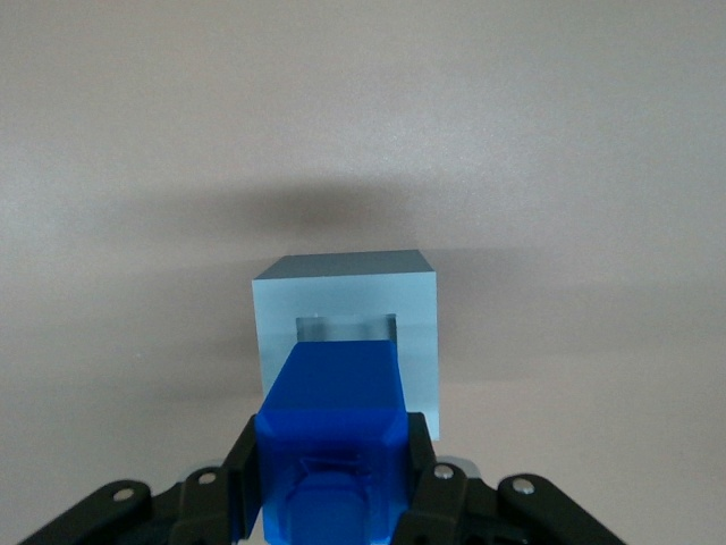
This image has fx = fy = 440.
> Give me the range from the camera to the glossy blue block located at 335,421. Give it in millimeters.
126
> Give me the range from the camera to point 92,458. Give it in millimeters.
315
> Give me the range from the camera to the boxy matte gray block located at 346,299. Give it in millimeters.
215
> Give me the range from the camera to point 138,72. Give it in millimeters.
271
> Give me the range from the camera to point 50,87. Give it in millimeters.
273
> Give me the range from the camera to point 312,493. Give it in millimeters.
113
